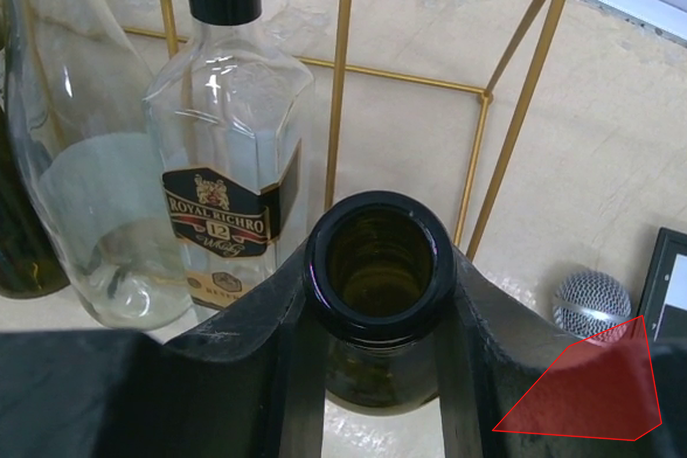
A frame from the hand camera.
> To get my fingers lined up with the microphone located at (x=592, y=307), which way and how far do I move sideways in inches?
right: 5
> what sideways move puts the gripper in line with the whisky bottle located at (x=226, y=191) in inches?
left: 3
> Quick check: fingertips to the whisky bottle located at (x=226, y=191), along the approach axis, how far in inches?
3
